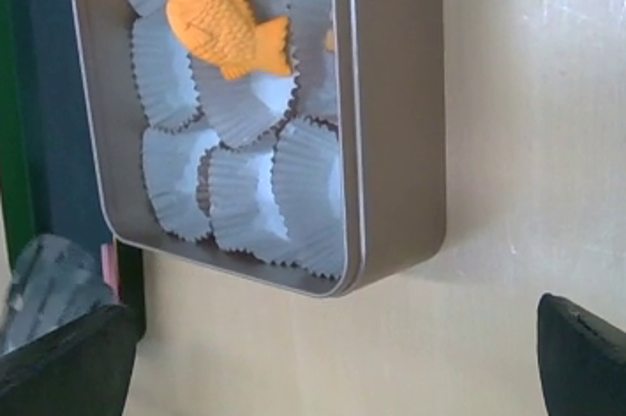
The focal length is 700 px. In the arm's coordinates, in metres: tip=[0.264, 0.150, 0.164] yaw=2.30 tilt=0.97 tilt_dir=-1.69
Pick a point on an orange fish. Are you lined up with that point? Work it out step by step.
Orange fish: pixel (210, 18)
Going straight down, the gripper lands at: (612, 219)
Offset right in the picture ≈ -0.166 m
Offset up in the picture ≈ 0.076 m
Picture right, in the arm's axes = (cos(yaw), sin(yaw)) = (cos(2.30), sin(2.30)) = (-0.666, 0.746)
Picture up, in the arm's axes = (-sin(yaw), cos(yaw)) = (-0.746, -0.666)
Move = offset right × picture right + offset up × picture up = -0.166 × (-0.666, 0.746) + 0.076 × (-0.746, -0.666) = (0.054, -0.174) m
Goal = tip + move = (0.264, 0.150) + (0.054, -0.174) = (0.318, -0.024) m
Distance to move = √(0.054² + (-0.174)²) = 0.182 m
Lined up (within 0.02 m)? 0.182 ≥ 0.02, so no
